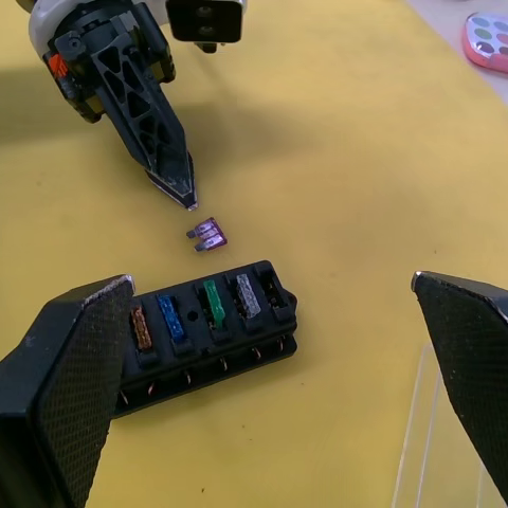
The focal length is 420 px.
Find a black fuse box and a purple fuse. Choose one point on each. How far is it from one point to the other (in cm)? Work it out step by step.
Black fuse box: at (186, 346), depth ≈ 17.1 cm
Purple fuse: at (207, 232), depth ≈ 23.2 cm
Gap in the image plane ≈ 4.9 cm
Depth gap = 23.2 − 17.1 = 6.1 cm
Straight-line distance = √(gap in the image plane² + depth gap²) = √(4.9² + 6.1²) = 7.8 cm
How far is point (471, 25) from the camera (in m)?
0.430
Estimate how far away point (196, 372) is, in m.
0.186
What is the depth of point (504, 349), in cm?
7.0
